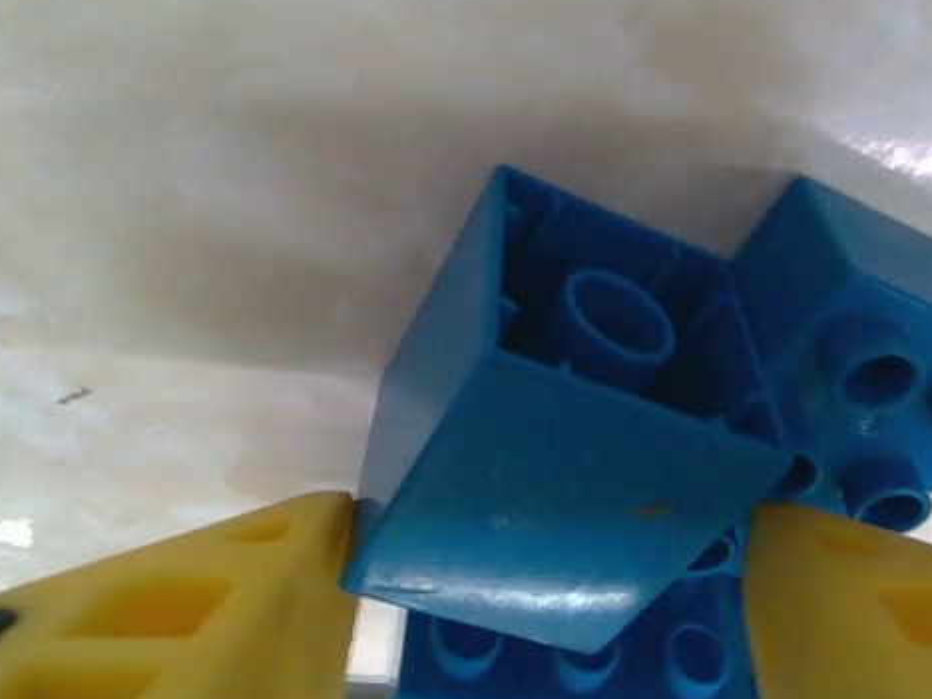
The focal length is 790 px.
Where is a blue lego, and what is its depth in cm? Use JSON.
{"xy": [676, 666], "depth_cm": 10.1}
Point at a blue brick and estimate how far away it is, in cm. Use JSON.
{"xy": [574, 431], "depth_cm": 7.0}
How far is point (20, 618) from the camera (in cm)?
6.3
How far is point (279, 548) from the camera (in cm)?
7.5
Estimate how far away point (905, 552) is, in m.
0.075
